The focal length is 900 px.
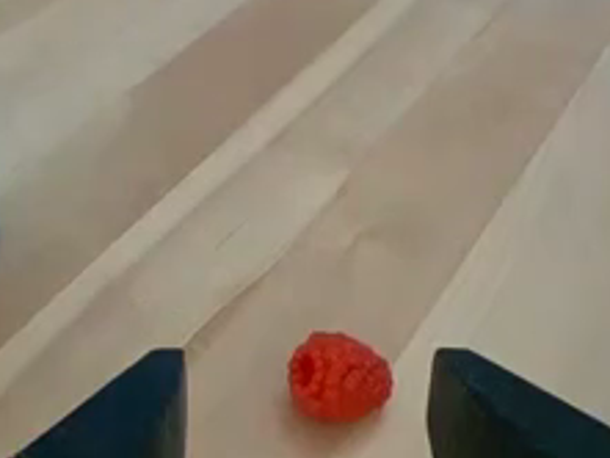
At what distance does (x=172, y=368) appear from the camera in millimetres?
99

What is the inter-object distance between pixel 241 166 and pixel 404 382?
9.9cm

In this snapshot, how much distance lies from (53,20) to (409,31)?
0.481 feet

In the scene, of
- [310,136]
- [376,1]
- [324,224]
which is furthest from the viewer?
[376,1]

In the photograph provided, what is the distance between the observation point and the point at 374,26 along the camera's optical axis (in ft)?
1.237

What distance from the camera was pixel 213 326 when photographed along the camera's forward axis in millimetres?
251

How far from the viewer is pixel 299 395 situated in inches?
8.93

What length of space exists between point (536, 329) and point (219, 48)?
0.170 metres

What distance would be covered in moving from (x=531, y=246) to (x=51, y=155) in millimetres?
160

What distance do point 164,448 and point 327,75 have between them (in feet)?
0.899

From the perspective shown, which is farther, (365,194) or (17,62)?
(17,62)

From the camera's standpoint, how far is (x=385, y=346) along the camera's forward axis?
25.2 cm

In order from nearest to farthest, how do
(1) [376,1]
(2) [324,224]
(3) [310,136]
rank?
(2) [324,224], (3) [310,136], (1) [376,1]

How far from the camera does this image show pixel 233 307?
0.843 ft

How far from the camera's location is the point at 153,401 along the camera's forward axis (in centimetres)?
8.7

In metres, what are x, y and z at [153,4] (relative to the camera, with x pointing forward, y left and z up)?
(0.377, 0.065, 0.096)

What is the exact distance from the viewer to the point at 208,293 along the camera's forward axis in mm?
259

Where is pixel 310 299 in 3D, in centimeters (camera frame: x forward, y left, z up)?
(26.3, -0.1, -2.1)

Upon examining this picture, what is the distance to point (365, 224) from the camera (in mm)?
288

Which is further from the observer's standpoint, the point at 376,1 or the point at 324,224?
the point at 376,1

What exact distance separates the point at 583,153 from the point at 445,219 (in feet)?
0.213

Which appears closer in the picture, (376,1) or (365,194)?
(365,194)

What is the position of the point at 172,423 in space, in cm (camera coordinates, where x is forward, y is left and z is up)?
(9.3, 1.4, -2.0)
